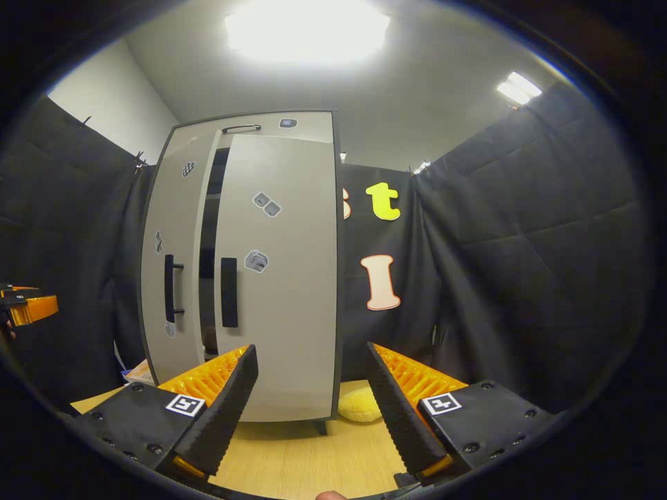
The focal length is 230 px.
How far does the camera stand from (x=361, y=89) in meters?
1.292

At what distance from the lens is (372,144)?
1.564 metres

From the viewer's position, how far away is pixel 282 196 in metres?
0.426

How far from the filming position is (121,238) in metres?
0.804

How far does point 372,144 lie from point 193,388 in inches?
72.87

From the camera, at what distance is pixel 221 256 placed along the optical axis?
1.192ft

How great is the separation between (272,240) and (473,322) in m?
1.031

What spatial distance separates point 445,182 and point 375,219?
51.2 cm

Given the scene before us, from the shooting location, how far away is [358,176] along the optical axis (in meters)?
1.379

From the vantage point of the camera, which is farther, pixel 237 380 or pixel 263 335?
pixel 263 335

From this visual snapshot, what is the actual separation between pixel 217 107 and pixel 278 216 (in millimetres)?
2260

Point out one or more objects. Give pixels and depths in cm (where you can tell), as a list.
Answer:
- black curtain (511,264)
- pale cabinet (275,278): 39.8 cm
- ceiling panel (307,29)
- tabletop (310,465)

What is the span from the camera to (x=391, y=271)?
1.220 meters

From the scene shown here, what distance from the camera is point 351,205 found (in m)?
1.296

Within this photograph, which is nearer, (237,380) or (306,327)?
(237,380)

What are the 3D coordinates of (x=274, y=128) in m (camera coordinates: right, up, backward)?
(-0.172, 0.428, -0.576)

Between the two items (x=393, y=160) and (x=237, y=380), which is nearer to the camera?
(x=237, y=380)

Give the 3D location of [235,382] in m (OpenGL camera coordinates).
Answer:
(-0.051, -0.082, -0.092)
